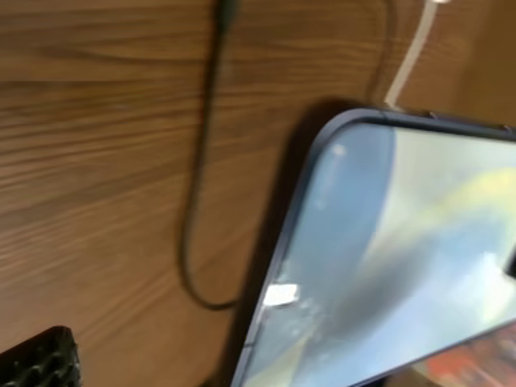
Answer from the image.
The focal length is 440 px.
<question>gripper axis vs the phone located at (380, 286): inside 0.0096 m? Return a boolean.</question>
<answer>False</answer>
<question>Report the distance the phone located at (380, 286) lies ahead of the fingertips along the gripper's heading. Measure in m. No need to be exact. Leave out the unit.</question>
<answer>0.01</answer>
